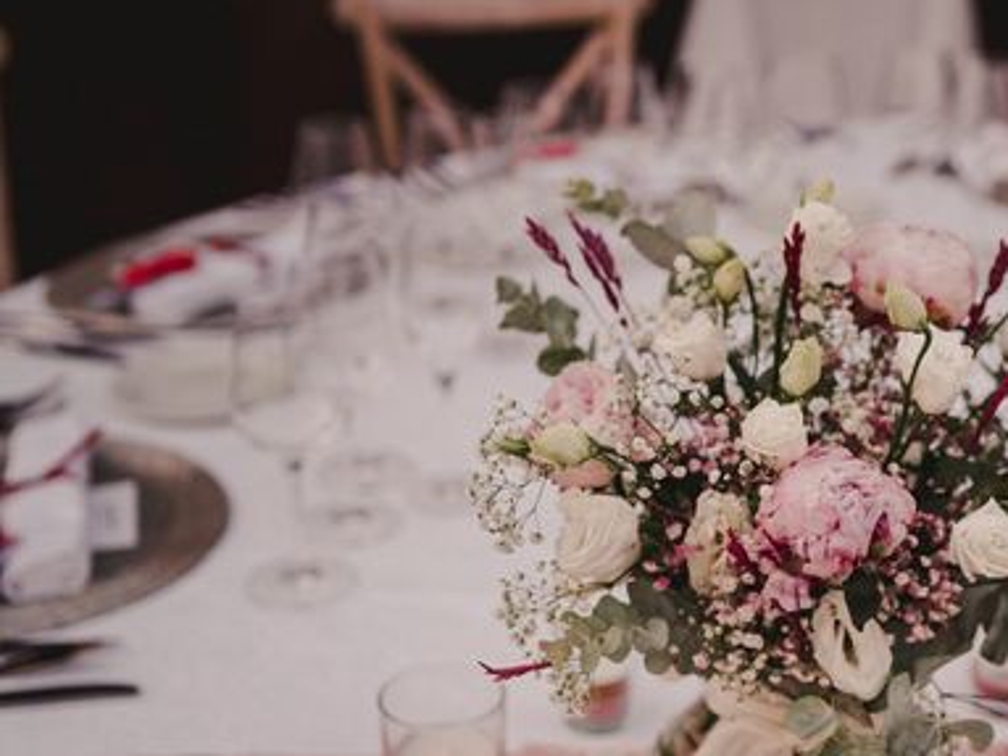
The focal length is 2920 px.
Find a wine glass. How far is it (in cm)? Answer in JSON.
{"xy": [288, 435], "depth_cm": 176.2}
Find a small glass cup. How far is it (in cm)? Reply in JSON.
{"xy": [443, 754], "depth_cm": 152.6}
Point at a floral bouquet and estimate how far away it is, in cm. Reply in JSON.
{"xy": [817, 501], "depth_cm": 127.6}
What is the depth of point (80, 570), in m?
1.748
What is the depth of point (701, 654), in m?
1.362
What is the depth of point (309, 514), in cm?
185.9
